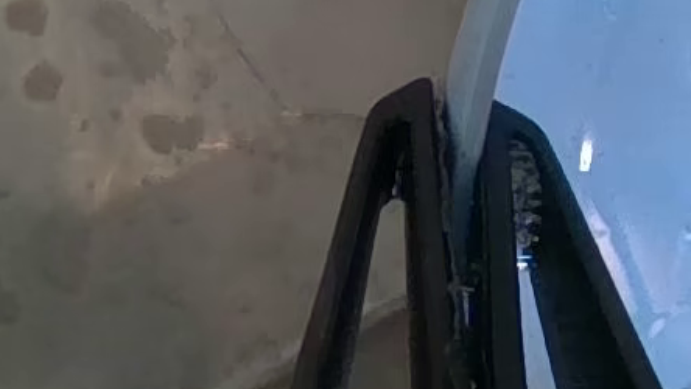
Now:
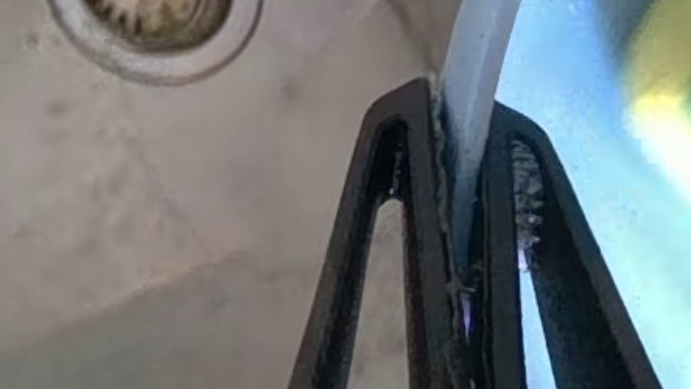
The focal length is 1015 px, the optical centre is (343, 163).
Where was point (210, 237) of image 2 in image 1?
[259, 113]
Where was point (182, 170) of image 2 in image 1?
[232, 50]
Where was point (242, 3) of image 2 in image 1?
out of view
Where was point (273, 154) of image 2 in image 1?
[315, 36]
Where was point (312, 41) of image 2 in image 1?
out of view
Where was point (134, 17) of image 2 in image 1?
out of view
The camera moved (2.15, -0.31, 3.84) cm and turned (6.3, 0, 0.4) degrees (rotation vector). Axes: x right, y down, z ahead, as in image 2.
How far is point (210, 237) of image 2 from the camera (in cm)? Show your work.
Same point in image 1: (259, 113)
Lens distortion: small
Corrected for the turn = (259, 113) rotated by (-6.3, 0, -0.4) degrees = (259, 225)
Disparity in x = 259 - 210 = 49 px
Pixels from centre = 259 - 343 = -84 px
Depth = (focal length * move right - pixels from centre * move ahead) / disparity = (1015 * 2.15 - (-84) * 3.84) / 49 = (2182.25 - (-322.56)) / 49 = 2504.81 / 49 = 51.1 cm
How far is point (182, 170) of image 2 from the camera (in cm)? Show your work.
Same point in image 1: (232, 50)
Lens distortion: small
Corrected for the turn = (232, 50) rotated by (-6.3, 0, -0.4) degrees = (232, 163)
Disparity in x = 232 - 182 = 50 px
Pixels from centre = 232 - 343 = -111 px
Depth = (focal length * move right - pixels from centre * move ahead) / disparity = (1015 * 2.15 - (-111) * 3.84) / 50 = (2182.25 - (-426.24)) / 50 = 2608.49 / 50 = 52.2 cm
